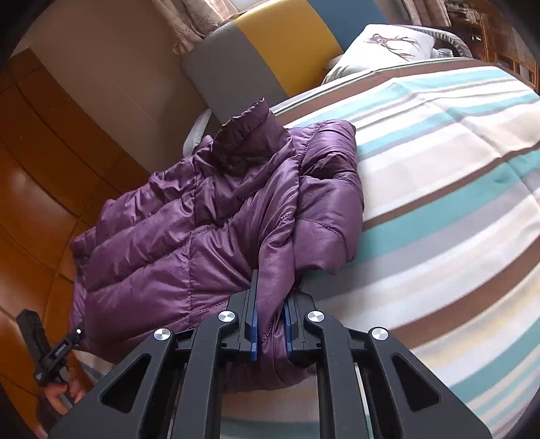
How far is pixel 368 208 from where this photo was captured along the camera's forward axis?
0.476 feet

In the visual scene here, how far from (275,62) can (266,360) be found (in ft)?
3.508

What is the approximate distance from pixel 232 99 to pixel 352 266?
1.025 metres

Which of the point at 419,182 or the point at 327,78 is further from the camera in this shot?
the point at 327,78

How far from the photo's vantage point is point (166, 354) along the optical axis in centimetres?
5.5

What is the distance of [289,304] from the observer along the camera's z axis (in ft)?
0.296

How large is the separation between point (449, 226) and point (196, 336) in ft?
0.502

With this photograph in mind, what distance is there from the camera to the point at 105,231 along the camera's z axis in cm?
20.4

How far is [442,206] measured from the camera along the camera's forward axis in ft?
0.355

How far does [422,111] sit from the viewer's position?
0.537 ft

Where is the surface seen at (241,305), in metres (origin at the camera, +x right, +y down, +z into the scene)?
(-0.012, 0.036, 0.088)

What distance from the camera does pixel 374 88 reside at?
23.2cm

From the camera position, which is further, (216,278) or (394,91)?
(394,91)

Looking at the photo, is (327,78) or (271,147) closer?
(271,147)

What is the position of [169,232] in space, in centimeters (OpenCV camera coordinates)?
(-9.5, 0.7, 18.2)

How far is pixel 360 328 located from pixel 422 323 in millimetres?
37

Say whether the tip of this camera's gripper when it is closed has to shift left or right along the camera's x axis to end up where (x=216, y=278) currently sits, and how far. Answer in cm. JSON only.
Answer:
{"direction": "left", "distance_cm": 4.0}

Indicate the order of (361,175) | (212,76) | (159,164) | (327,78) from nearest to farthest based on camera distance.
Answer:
(361,175)
(327,78)
(212,76)
(159,164)

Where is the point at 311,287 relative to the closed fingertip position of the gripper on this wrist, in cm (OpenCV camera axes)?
(2.7, 0.6, 0.6)

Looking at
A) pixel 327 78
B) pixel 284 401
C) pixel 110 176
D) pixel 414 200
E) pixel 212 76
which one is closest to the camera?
pixel 284 401

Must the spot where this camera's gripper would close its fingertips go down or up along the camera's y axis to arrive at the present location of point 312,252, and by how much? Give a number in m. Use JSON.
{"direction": "up", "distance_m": 0.023}

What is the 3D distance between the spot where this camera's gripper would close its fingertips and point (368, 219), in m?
0.082

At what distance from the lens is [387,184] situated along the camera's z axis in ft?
0.480

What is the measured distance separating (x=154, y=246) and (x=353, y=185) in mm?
177

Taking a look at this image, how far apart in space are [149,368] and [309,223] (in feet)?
0.332

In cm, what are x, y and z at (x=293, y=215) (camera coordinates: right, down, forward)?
(1.3, -0.6, 12.0)

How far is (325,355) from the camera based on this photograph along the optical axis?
0.057 meters
